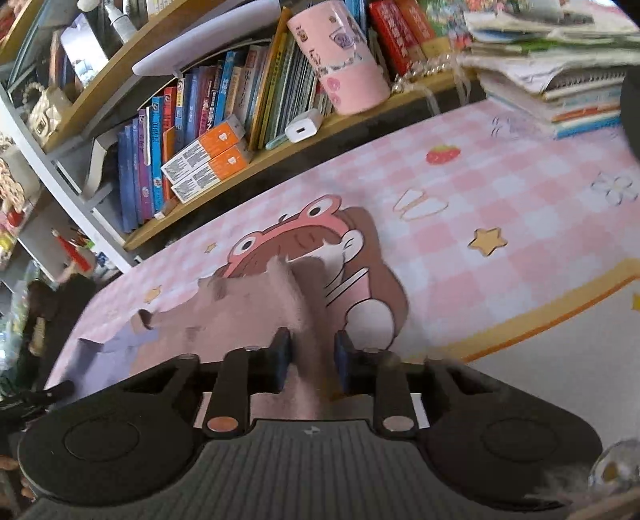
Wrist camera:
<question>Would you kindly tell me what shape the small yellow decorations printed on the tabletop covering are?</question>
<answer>The small yellow decorations are star-shaped.</answer>
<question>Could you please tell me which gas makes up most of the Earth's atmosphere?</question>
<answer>Nitrogen makes up most of the Earth's atmosphere, at about 78 percent.</answer>
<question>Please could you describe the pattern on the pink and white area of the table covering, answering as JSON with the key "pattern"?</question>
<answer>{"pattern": "checked gingham"}</answer>
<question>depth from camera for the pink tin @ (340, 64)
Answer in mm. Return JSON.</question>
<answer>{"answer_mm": 314}</answer>
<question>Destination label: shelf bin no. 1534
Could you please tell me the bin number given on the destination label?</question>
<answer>The bin number given on the destination label is 1534.</answer>
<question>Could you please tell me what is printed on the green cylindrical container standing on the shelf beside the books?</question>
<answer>The cylindrical container beside the books is actually pink, not green, and it has small cartoon-like pictures on it.</answer>
